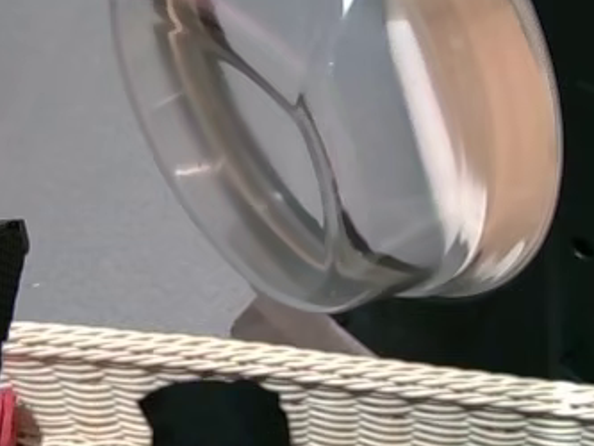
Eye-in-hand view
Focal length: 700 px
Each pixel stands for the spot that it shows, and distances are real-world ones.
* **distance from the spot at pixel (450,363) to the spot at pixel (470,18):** 9.1 inches
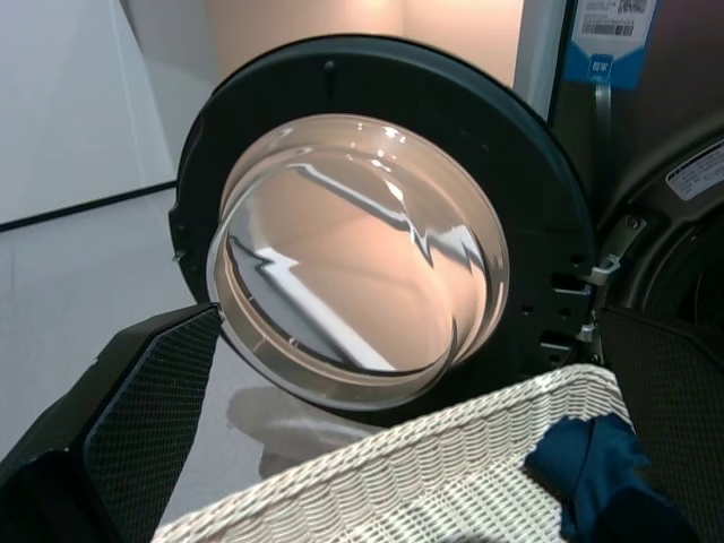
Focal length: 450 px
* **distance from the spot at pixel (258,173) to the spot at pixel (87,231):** 55.4 inches
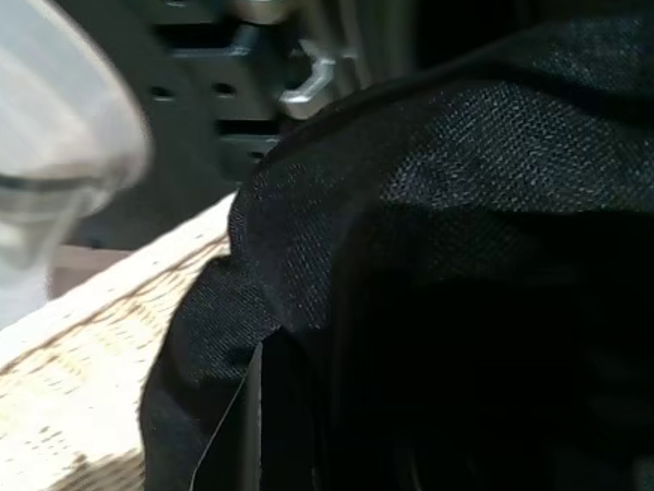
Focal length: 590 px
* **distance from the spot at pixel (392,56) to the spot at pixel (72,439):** 10.0 inches
